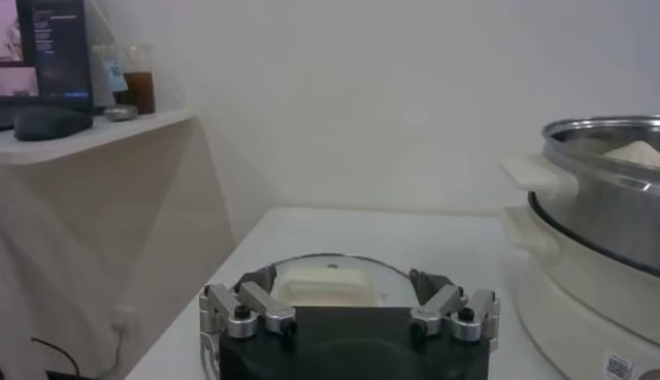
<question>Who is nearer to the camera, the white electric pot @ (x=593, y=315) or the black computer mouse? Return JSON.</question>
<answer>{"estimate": "white electric pot"}</answer>
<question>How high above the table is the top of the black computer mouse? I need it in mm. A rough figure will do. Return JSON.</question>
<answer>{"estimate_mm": 254}</answer>
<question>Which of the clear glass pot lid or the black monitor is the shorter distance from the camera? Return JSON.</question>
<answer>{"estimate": "clear glass pot lid"}</answer>
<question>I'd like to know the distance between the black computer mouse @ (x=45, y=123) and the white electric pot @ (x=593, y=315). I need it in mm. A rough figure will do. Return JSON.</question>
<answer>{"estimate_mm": 683}</answer>
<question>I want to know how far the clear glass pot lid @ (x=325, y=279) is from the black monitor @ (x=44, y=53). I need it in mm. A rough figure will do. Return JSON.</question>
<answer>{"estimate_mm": 749}</answer>
